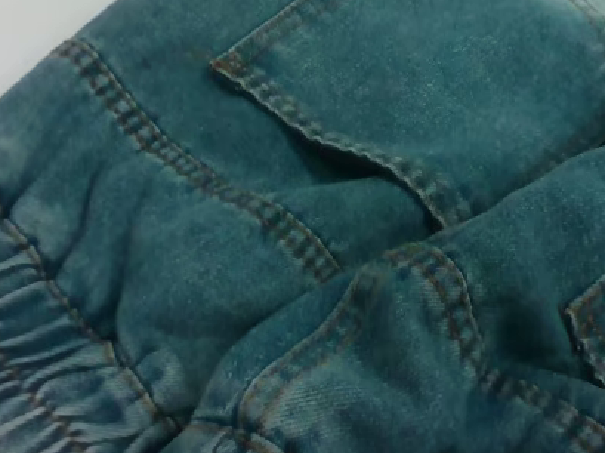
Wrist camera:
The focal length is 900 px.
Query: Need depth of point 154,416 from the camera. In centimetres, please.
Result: It's about 24.1 cm away.
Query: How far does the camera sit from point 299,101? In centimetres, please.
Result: That's 30.6 cm.
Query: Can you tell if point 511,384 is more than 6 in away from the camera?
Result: yep
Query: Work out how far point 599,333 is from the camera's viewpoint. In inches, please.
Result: Roughly 10.3 in from the viewpoint.
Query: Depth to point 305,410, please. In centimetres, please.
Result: Maybe 23.0 cm.
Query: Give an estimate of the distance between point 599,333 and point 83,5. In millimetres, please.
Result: approx 212 mm
